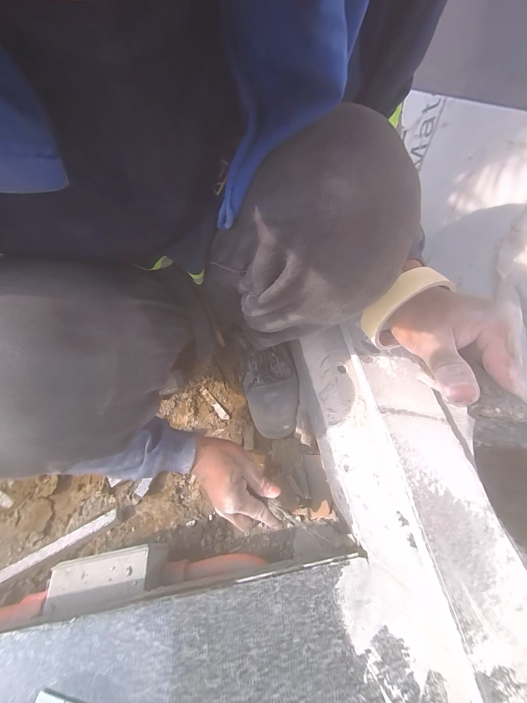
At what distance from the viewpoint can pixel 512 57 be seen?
421 millimetres

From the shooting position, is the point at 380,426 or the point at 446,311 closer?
the point at 446,311

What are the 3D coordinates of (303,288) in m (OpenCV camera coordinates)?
(0.027, -0.042, 0.164)

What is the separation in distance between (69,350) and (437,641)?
1.193 feet

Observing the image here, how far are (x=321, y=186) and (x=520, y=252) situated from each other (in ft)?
1.729

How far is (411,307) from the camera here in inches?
8.24

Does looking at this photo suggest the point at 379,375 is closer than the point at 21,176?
No

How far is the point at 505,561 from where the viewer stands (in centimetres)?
22.0

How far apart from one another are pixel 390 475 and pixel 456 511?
62mm

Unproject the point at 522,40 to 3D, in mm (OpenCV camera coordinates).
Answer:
(429, -516, 407)

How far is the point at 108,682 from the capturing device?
203mm

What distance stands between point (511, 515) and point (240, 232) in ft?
0.662

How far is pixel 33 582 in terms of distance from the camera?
35.7cm

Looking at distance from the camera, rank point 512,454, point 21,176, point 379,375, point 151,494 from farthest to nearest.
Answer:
point 151,494
point 379,375
point 512,454
point 21,176

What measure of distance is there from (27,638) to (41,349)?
0.293 m

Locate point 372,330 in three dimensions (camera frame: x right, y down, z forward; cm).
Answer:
(10.9, -2.1, 24.6)

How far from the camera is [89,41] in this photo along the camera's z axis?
10.8 cm

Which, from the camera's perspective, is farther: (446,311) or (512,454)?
(446,311)

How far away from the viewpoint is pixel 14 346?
0.393 feet

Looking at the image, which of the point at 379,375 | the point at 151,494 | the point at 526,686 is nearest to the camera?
the point at 526,686

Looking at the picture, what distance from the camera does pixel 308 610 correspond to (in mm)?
224

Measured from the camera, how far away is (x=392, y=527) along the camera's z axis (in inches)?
10.20

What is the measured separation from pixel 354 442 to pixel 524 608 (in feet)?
0.589
